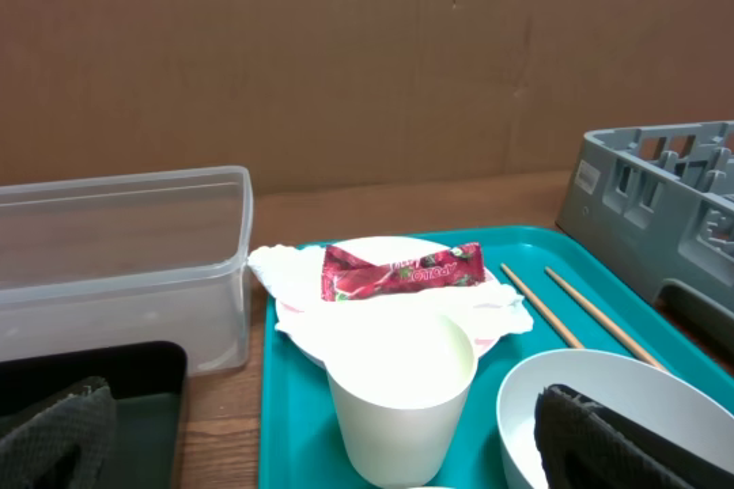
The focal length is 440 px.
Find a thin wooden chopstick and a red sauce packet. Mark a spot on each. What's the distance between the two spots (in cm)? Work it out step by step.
Thin wooden chopstick: pixel (541, 307), depth ≈ 36.2 cm
Red sauce packet: pixel (355, 280), depth ≈ 37.1 cm
Gap across the image ≈ 15.5 cm
Depth gap = 37.1 − 36.2 = 0.9 cm
Straight-line distance = √(gap across the image² + depth gap²) = √(15.5² + 0.9²) = 15.5 cm
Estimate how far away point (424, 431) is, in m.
0.205
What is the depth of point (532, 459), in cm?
24.5
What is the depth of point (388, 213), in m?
0.550
